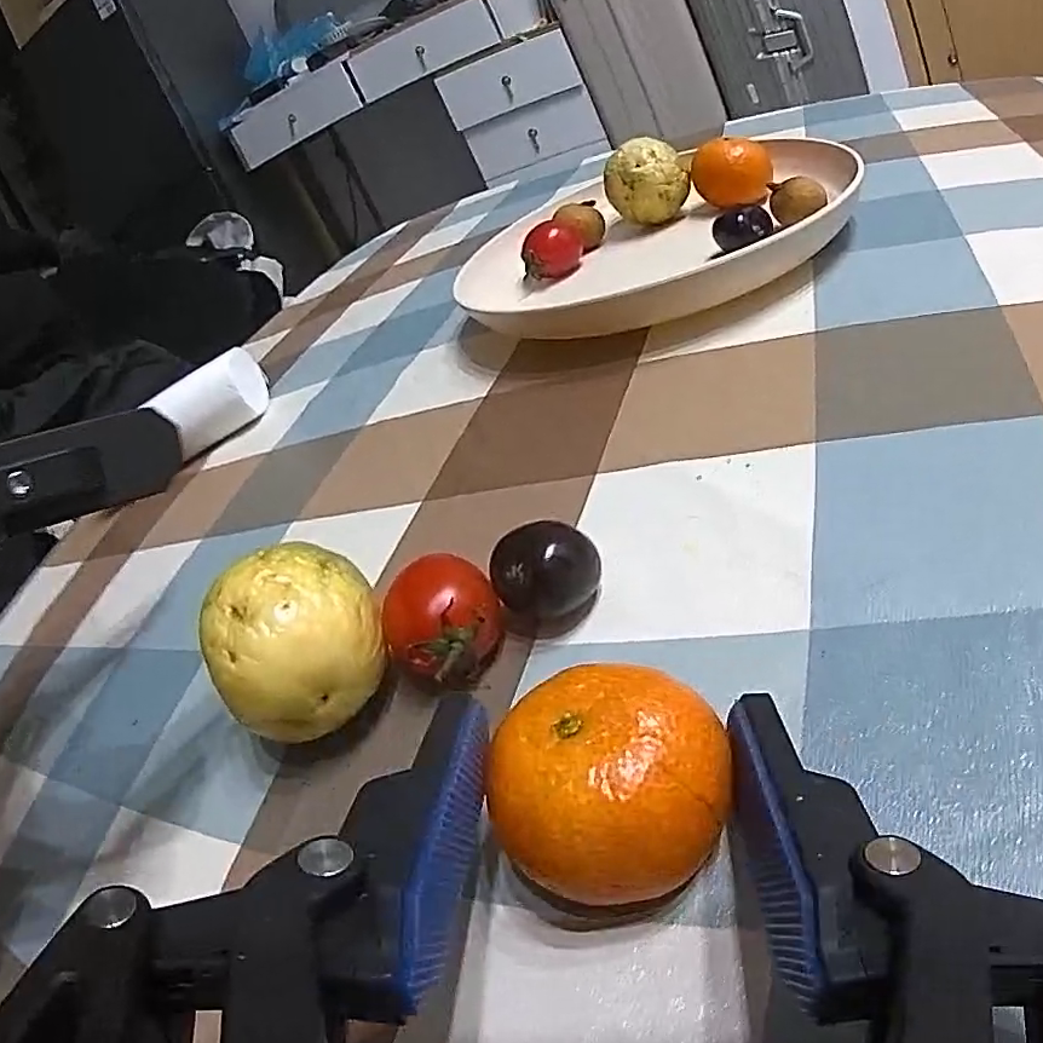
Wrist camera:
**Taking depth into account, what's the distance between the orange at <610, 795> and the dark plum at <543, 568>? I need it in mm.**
~77 mm

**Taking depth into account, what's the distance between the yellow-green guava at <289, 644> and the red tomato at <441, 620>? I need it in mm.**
~37 mm

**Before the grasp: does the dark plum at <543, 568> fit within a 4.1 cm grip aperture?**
Yes

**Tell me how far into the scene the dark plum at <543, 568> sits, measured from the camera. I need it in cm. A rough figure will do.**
~18 cm

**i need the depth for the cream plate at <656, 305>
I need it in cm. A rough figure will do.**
~28 cm

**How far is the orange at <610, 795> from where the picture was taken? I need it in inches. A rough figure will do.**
~5 in

